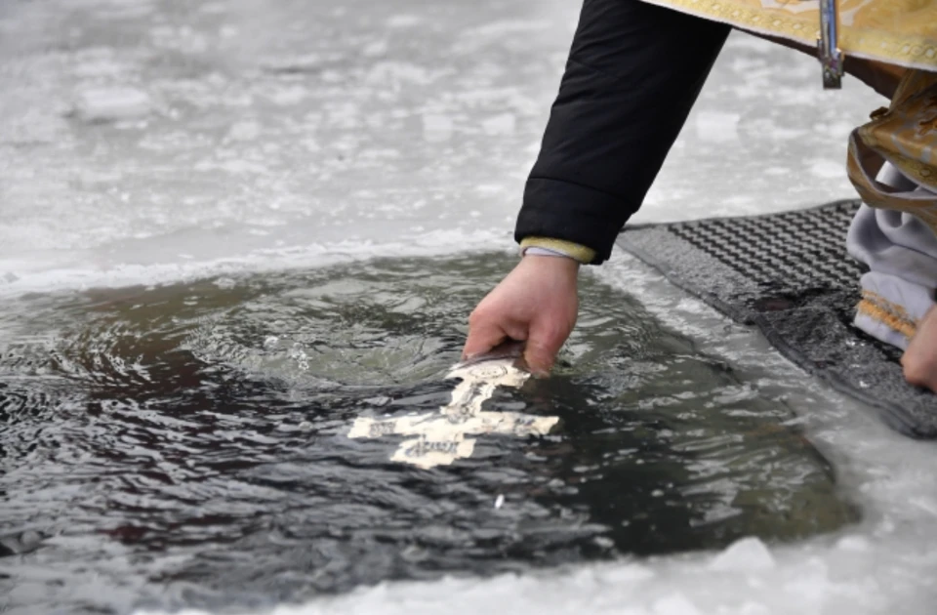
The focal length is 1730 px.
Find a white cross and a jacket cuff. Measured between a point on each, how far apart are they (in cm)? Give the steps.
White cross: at (458, 419), depth ≈ 184.3 cm
Jacket cuff: at (572, 216), depth ≈ 196.6 cm
Gap across the image ≈ 25.8 cm
Depth gap = 196.6 - 184.3 = 12.3 cm
Straight-line distance = √(gap across the image² + depth gap²) = √(25.8² + 12.3²) = 28.6 cm
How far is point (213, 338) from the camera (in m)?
2.169
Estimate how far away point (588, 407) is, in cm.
189.0
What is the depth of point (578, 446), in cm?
180.6
